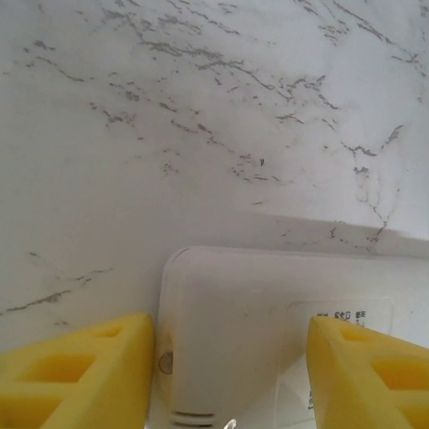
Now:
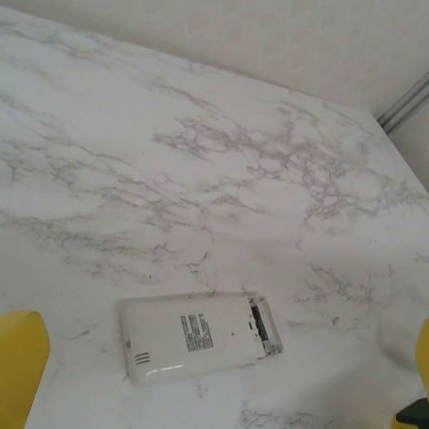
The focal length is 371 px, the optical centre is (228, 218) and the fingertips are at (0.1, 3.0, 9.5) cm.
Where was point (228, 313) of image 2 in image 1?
[413, 310]
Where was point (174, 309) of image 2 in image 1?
[310, 291]
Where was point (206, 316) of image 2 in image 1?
[370, 316]
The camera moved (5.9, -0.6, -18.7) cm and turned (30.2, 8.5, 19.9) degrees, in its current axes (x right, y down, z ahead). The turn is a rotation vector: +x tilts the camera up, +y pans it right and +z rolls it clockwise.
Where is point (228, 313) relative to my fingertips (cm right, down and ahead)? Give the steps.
Same point in image 1: (413, 310)
Lens distortion: small
Without the rotation = (413, 310) rotated by (-30.2, -8.5, -19.9) degrees = (447, 468)
Parallax in x = 447 - 228 = 219 px
Pixels from centre = 447 - 228 = 219 px
Depth = (focal length * move right - pixels from centre * move ahead) / parallax = (371 * 5.9 - 219 * (-18.7)) / 219 = (2188.9 - (-4095.3)) / 219 = 6284.2 / 219 = 28.7 cm
Right of the camera = (x - centre x) * depth / focal length = (228 - 228) * 28.7 / 371 = 0.0 cm
Down from the camera = (y - centre y) * depth / focal length = (313 - 218) * 28.7 / 371 = 7.3 cm
From the fingertips = (right, down, depth) - fingertips = (0.0, 7.3, 28.7) - (0.1, 3.0, 9.5) = (-0.1, 4.3, 19.2) cm
Would closing now pinch that exact spot? no
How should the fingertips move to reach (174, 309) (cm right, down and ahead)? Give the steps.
Same point in image 1: (310, 291)
Lens distortion: small
Without the rotation = (310, 291) rotated by (-30.2, -8.5, -19.9) degrees = (332, 497)
Parallax in y = 497 - 309 = 188 px
Pixels from centre = 497 - 218 = 279 px
Depth = (focal length * move down - pixels from centre * move ahead) / parallax = (371 * (-0.6) - 279 * (-18.7)) / 188 = (-222.6 - (-5217.3)) / 188 = 4994.7 / 188 = 26.6 cm
Right of the camera = (x - centre x) * depth / focal length = (174 - 228) * 26.6 / 371 = -3.9 cm
Down from the camera = (y - centre y) * depth / focal length = (309 - 218) * 26.6 / 371 = 6.5 cm
From the fingertips = (right, down, depth) - fingertips = (-3.9, 6.5, 26.6) - (0.1, 3.0, 9.5) = (-4.0, 3.5, 17.1) cm
Would closing now pinch that exact spot? no
